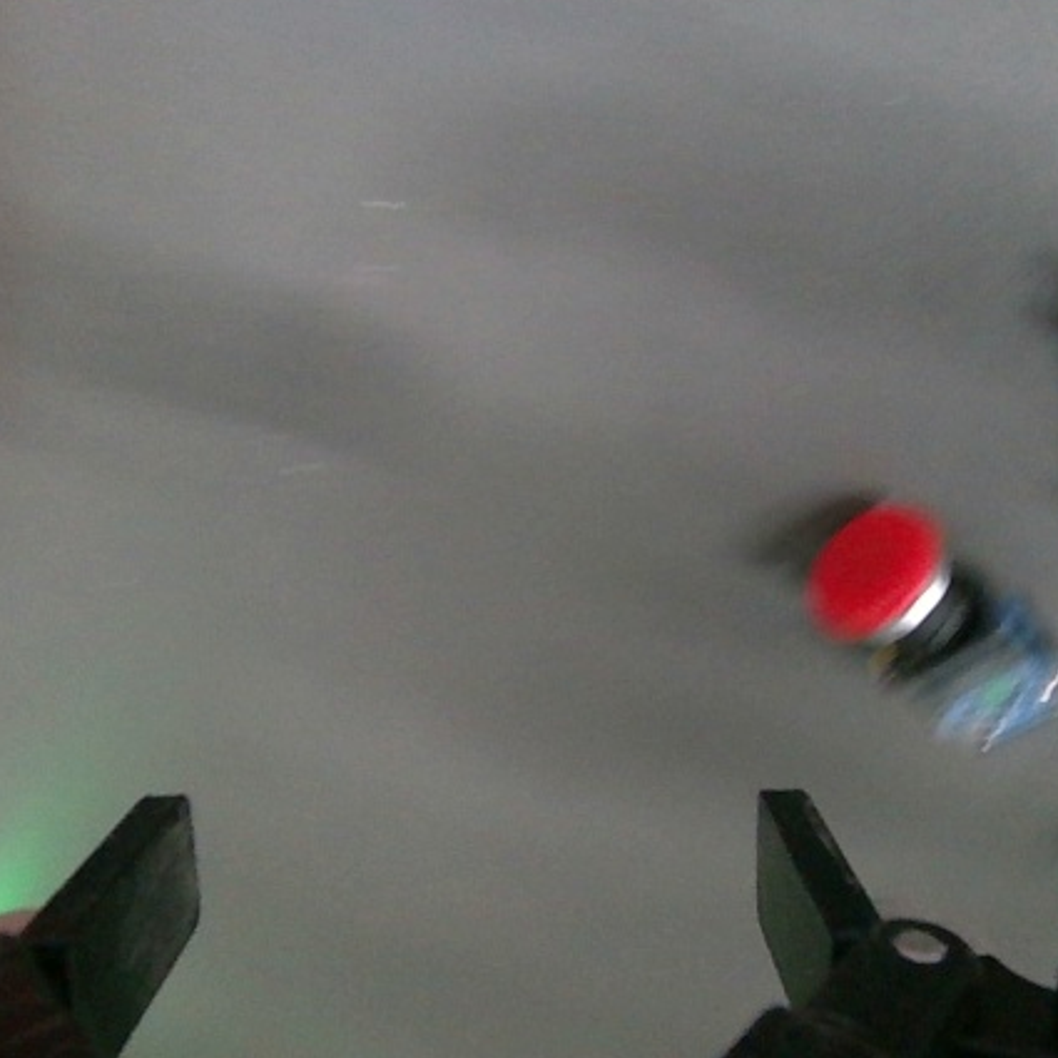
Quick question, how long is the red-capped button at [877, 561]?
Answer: 4.3 cm
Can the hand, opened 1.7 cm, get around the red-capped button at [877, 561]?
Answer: nope
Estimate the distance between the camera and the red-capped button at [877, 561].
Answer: 27.3 cm
